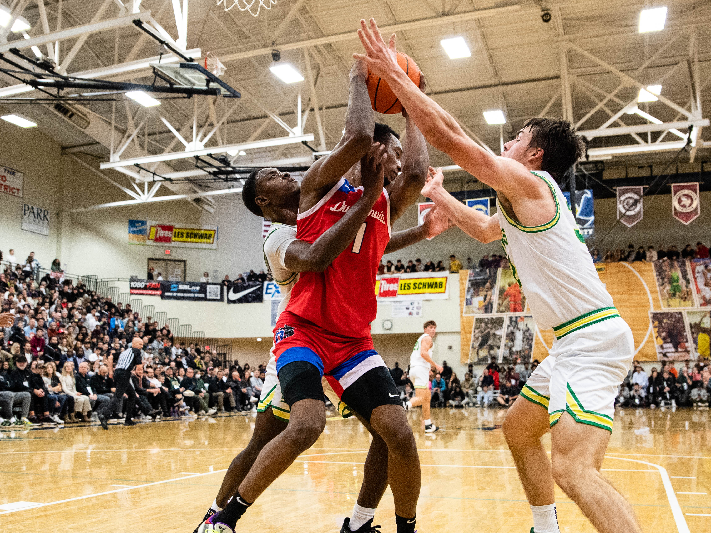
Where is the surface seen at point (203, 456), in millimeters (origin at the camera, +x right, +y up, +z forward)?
(-1705, -2134, 7562)

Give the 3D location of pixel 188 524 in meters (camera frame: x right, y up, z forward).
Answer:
(-0.96, -1.47, 3.84)

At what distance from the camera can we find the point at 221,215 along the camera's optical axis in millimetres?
31359

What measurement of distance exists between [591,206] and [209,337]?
1687 centimetres

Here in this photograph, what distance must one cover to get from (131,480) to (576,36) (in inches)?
664

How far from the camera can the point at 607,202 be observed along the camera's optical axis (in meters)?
29.3

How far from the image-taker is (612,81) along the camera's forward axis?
2144 centimetres

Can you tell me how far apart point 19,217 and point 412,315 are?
49.7 ft

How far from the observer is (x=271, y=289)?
92.4ft

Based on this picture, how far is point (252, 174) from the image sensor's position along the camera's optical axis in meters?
3.52

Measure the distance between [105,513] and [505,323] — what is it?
74.4 feet

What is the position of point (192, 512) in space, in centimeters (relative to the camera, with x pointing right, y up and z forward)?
(-101, -152, 414)

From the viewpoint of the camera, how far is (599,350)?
2.67 m

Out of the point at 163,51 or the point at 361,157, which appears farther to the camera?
the point at 163,51

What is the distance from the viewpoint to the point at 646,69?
20.7 metres

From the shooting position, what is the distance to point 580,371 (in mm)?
2625

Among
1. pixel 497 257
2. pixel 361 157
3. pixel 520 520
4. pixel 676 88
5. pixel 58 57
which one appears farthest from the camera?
pixel 497 257

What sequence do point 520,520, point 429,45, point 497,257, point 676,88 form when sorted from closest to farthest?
1. point 520,520
2. point 429,45
3. point 676,88
4. point 497,257

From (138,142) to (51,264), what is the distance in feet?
27.2

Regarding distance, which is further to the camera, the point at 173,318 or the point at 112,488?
the point at 173,318

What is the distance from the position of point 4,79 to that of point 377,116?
10930mm

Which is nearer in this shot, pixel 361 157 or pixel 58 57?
pixel 361 157

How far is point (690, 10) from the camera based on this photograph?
56.9 feet
